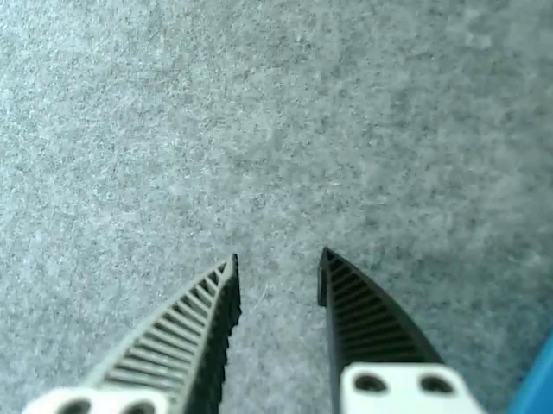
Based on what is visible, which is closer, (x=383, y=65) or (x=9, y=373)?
(x=383, y=65)

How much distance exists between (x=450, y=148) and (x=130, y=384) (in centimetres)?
12.3

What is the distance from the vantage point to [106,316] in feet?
0.58

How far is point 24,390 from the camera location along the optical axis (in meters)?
0.18

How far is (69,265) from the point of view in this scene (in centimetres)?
18.9

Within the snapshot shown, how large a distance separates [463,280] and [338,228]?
0.149 feet

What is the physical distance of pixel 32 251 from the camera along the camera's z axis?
19.9 cm

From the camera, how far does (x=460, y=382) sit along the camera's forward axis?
0.242 ft

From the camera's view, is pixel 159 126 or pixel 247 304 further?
pixel 159 126

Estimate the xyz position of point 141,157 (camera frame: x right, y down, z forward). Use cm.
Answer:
(-6.4, -2.6, 18.7)

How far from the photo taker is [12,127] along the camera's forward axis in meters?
0.23

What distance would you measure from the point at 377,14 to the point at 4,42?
0.761 feet

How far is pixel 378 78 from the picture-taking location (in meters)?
0.15

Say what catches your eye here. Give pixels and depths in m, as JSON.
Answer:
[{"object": "carpet", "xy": [258, 113], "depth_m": 0.169}]

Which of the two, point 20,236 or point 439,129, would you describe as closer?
point 439,129

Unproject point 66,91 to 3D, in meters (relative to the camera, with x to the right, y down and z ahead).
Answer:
(-0.115, -0.065, 0.215)

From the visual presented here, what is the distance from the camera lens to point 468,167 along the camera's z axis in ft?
0.45

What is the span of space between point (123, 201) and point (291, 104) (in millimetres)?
91
